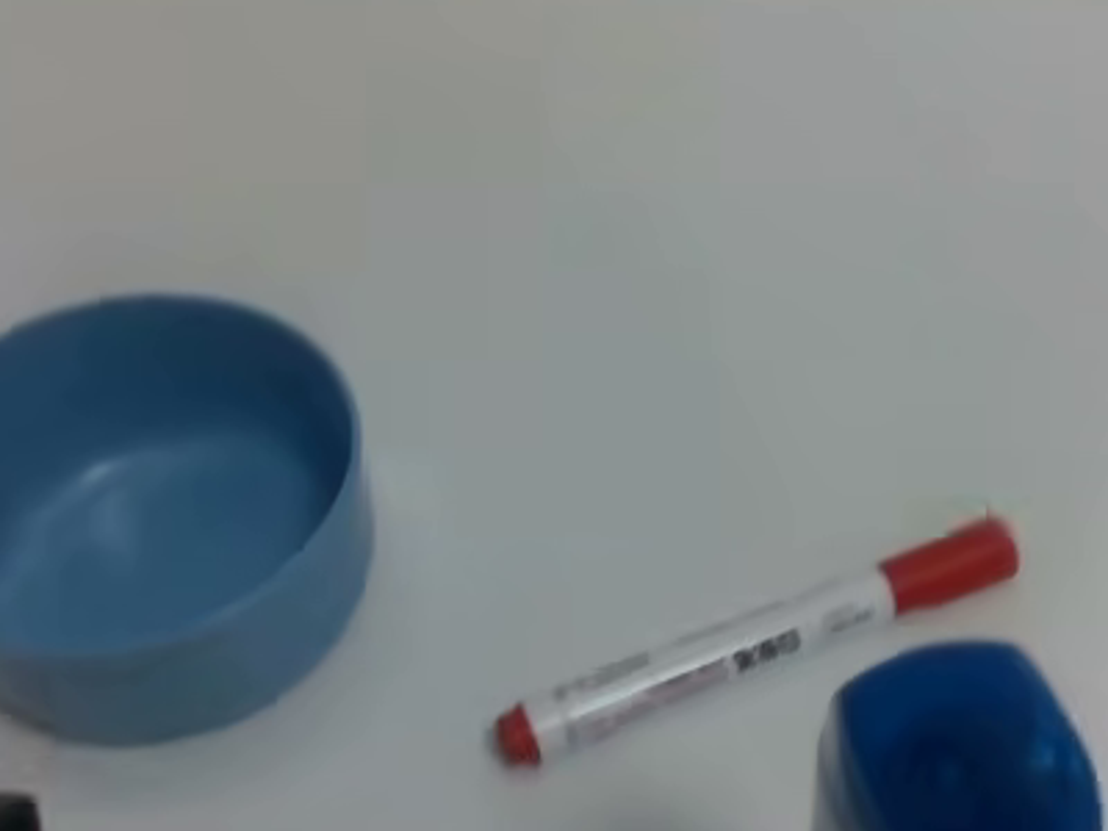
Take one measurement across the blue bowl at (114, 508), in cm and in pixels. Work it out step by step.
Real size ≈ 11.4 cm
Edges: (86, 302), (159, 741)
Apparent size = √((159 − 86)² + (741 − 302)²) = 445 px
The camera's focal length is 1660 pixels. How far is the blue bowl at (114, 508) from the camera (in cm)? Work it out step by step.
Depth = focal length × real size ÷ apparent size = 1660 × 11.4 ÷ 445 = 42.5 cm
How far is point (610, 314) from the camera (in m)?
0.498
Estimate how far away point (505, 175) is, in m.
0.539
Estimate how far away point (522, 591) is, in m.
0.431
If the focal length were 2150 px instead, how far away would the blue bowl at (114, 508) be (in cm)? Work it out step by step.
Depth = focal length × real size ÷ apparent size = 2150 × 11.4 ÷ 445 = 55.1 cm
